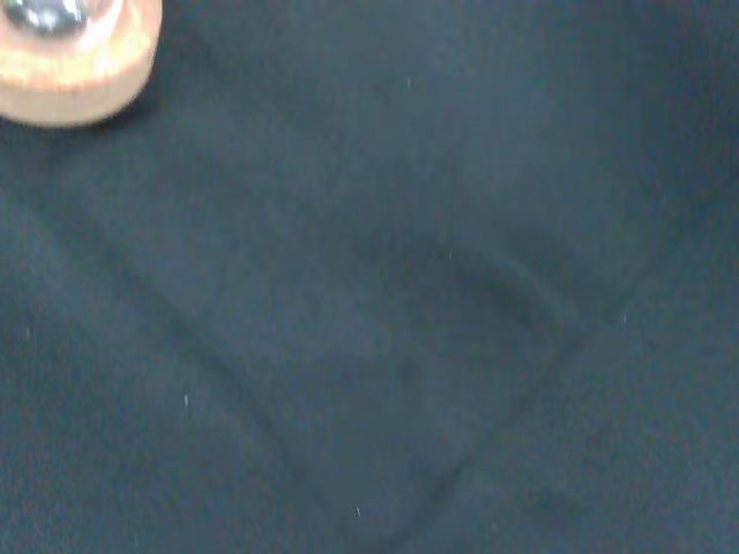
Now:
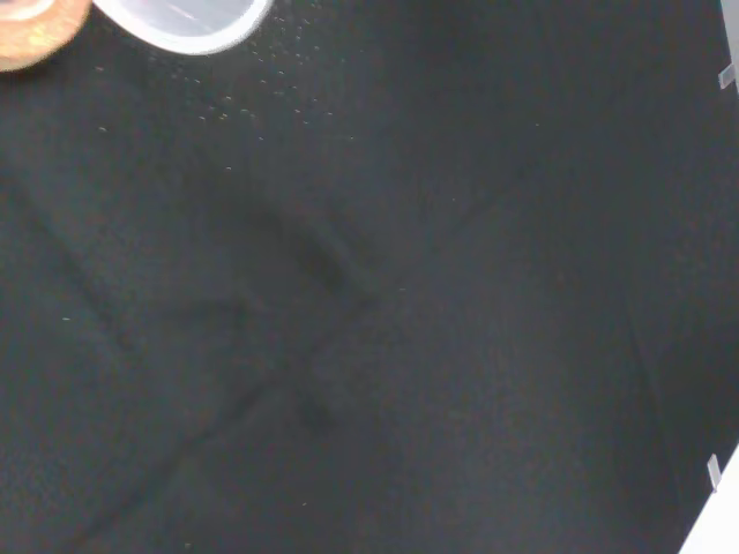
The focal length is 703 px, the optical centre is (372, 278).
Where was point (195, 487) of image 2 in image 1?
out of view
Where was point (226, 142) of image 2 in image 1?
[350, 160]
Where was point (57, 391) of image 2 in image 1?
[186, 495]
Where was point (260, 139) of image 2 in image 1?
[391, 151]
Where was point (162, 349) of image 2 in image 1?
[313, 425]
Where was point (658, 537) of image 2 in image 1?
out of view
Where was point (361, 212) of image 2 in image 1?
[541, 223]
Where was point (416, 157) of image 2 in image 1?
[596, 147]
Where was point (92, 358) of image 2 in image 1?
[226, 446]
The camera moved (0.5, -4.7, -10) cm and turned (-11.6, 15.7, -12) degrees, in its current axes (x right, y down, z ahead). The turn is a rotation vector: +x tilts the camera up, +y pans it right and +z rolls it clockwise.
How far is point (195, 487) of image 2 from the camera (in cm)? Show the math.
Match in image 1: out of view, so can't triangulate
Estimated depth: about 37.9 cm
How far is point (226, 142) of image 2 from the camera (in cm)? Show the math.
Match in image 1: (350, 160)
Lens distortion: small
With the camera's turn undone = (350, 160) rotated by (11.6, -15.7, 12) degrees = (188, -26)
Parallax in y = -26 - 142 = -168 px
Pixels from centre = -26 - 278 = -304 px
Depth = (focal length * move down - pixels from centre * move ahead) / parallax = (703 * (-4.7) - (-304) * (-10)) / (-168) = (-3304.1 - 3040) / (-168) = -6344.1 / (-168) = 37.8 cm
